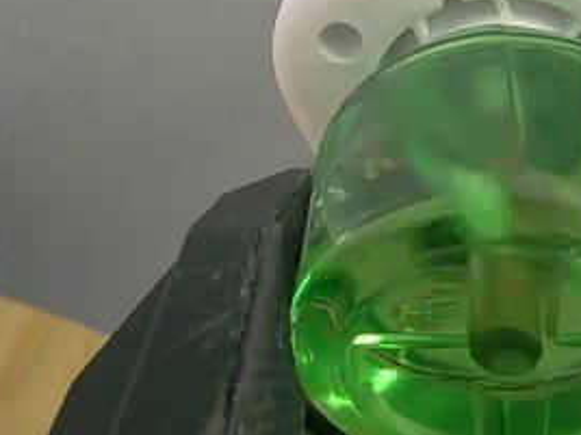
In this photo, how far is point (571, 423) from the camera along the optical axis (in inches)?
3.35

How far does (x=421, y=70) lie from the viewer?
0.087m

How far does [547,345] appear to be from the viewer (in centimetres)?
8.0

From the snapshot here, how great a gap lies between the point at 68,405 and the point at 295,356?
23 millimetres

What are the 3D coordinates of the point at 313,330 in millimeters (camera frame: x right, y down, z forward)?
(2, 10, 81)

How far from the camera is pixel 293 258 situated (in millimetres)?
86

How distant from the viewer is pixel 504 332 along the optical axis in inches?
3.10

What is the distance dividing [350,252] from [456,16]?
0.035 metres

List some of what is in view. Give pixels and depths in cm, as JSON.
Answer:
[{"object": "green bottle", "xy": [499, 262], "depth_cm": 7.4}]

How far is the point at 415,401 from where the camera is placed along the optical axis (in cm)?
8.7

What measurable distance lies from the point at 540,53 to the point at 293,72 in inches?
1.27

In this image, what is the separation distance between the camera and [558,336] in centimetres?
7.9

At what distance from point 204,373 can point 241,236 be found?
17mm

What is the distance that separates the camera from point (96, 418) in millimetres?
66

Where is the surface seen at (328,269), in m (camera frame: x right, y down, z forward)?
(0.004, 0.005, 0.077)
